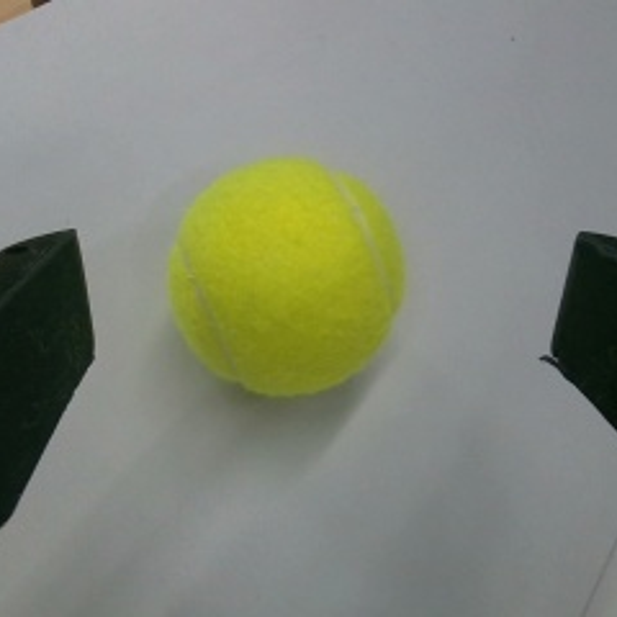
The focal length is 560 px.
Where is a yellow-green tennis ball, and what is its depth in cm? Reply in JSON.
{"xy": [286, 253], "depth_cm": 13.1}
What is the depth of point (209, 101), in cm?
23.3
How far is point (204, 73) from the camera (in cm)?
23.9
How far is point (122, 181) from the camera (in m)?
0.207
